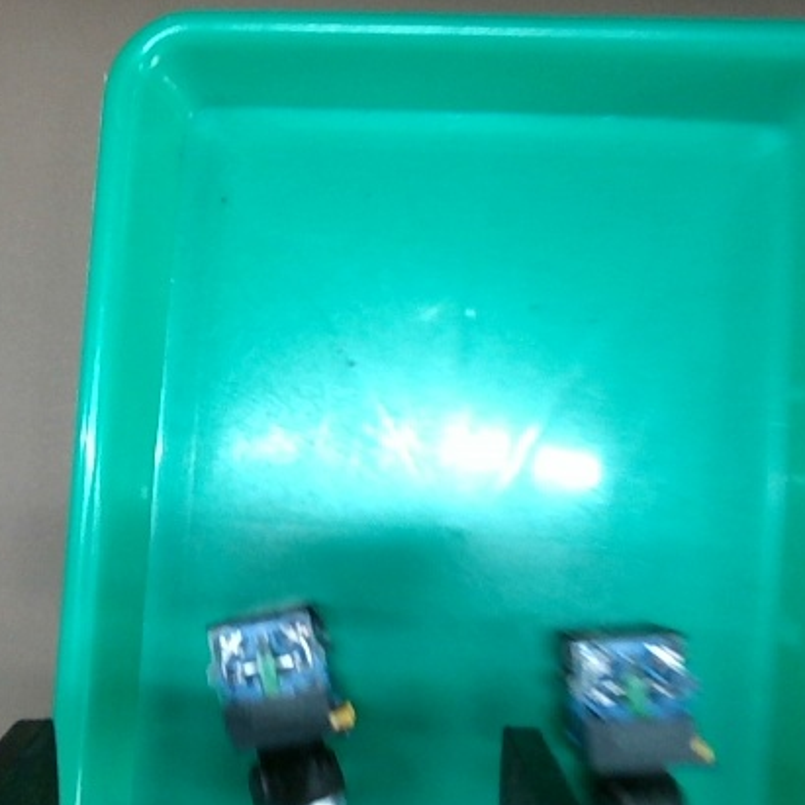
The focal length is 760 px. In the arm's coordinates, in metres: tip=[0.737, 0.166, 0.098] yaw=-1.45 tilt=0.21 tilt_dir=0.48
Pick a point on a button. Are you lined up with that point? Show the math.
Button: pixel (283, 711)
Spot straight below the gripper: (314, 684)
Offset right in the image ~ -0.009 m
Offset up in the image ~ -0.008 m
Image right, in the arm's axes = (cos(yaw), sin(yaw)) = (cos(-1.45), sin(-1.45)) = (0.121, -0.993)
Image up, in the arm's axes = (-sin(yaw), cos(yaw)) = (0.993, 0.121)
Move = offset right * image right + offset up * image up = -0.009 * (0.121, -0.993) + (-0.008) * (0.993, 0.121) = (-0.009, 0.008) m
Target = tip + move = (0.737, 0.166) + (-0.009, 0.008) = (0.728, 0.174) m
Distance to move = sqrt((-0.009)**2 + 0.008**2) = 0.012 m
Lined up (within 0.02 m)? 0.012 < 0.02, so yes
